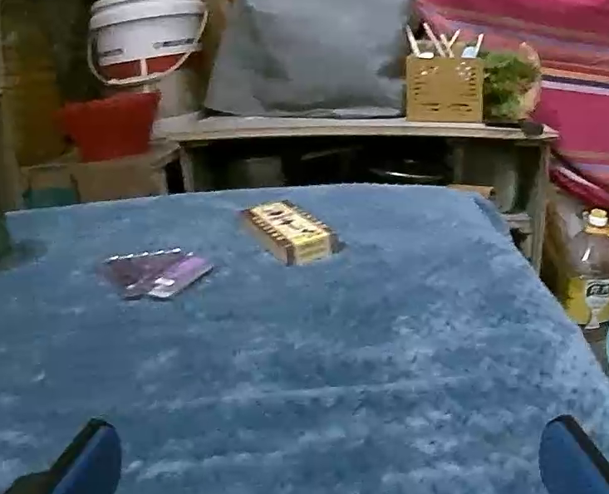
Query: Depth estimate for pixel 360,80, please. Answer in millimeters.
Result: That's 990 millimeters.
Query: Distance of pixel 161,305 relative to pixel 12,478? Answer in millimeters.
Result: approx 210 millimeters
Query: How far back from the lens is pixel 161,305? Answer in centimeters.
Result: It's about 42.0 centimeters away.
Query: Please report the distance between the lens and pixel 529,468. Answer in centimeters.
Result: Somewhere near 21.9 centimeters.
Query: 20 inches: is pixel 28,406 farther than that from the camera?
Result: no
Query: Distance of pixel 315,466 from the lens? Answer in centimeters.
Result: Roughly 23.9 centimeters from the viewpoint.
